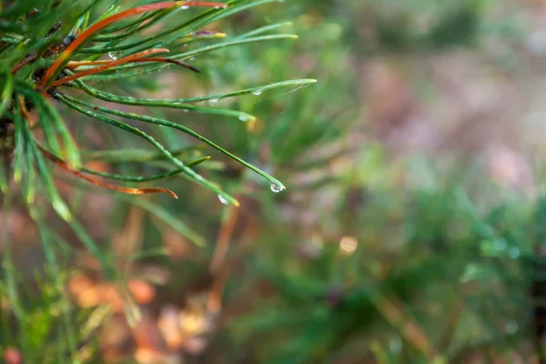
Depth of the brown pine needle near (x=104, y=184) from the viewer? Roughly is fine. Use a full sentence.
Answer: From where the picture was taken, the brown pine needle near (x=104, y=184) is about 16 cm away.
